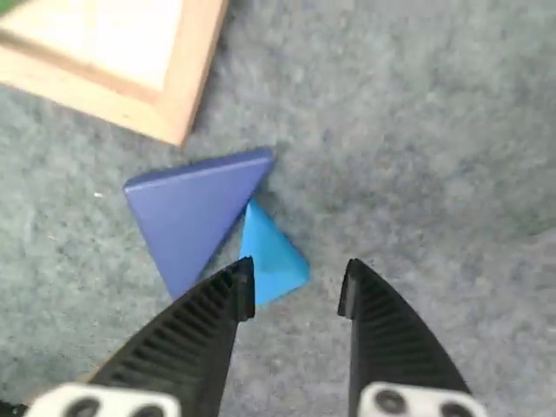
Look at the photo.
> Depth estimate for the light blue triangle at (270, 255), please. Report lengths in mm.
132 mm from the camera.
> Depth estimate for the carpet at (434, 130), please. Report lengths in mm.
117 mm from the camera.
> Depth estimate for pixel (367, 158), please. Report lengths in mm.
122 mm from the camera.
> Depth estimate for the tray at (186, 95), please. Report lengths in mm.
106 mm from the camera.
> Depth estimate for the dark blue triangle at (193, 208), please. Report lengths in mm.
125 mm from the camera.
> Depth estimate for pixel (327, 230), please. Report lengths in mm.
134 mm from the camera.
